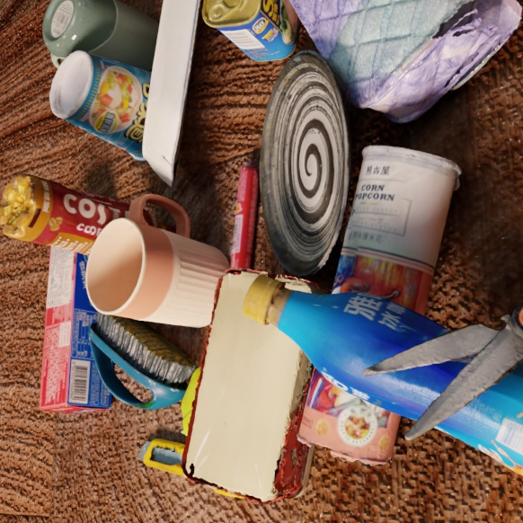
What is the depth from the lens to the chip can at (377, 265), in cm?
58.7
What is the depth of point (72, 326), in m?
0.83
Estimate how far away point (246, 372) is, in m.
0.59
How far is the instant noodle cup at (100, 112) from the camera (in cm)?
85.0
